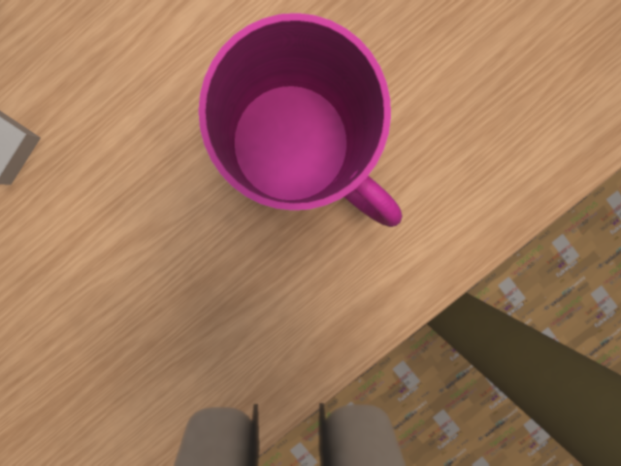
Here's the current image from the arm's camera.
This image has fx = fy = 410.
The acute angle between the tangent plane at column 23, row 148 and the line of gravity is 1 deg.
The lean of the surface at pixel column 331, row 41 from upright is 0 deg.
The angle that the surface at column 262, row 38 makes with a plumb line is 0 deg.
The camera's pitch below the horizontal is 83 deg.
